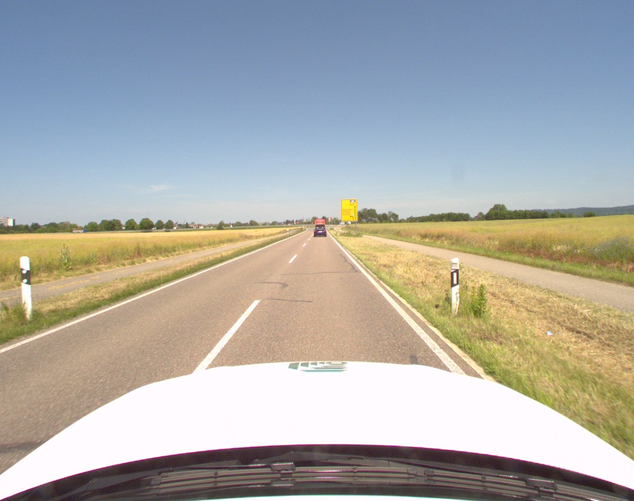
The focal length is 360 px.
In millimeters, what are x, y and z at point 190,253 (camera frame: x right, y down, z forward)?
(-9810, 162, 27878)

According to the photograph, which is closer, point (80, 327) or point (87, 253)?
point (80, 327)

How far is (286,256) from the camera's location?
18.5 m

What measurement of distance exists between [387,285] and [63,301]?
8061 millimetres

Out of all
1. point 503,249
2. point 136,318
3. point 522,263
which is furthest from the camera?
point 503,249

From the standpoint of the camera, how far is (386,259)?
54.4 ft

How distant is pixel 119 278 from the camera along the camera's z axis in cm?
1396

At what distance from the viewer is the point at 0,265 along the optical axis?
43.8 feet

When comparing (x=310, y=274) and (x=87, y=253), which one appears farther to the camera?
(x=87, y=253)

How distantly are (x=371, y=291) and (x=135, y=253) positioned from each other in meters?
19.0

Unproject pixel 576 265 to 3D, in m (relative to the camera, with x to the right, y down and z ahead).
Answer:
(9.31, 0.52, 13.18)

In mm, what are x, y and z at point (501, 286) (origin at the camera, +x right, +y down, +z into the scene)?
(4671, 874, 9328)

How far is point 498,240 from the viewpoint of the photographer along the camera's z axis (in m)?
21.5

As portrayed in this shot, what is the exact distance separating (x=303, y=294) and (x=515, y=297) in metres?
4.53

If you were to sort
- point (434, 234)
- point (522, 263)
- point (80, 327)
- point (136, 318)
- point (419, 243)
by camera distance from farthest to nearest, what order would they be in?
point (434, 234)
point (419, 243)
point (522, 263)
point (136, 318)
point (80, 327)

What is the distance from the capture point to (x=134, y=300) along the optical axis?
8.14m

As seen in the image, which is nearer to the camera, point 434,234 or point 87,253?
point 87,253

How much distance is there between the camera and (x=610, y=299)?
315 inches

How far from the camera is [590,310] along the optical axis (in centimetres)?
670

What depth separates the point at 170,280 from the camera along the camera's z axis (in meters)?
11.0

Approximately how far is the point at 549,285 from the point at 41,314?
37.9 feet

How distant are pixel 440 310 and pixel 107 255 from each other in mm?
18745

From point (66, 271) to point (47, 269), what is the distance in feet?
2.18
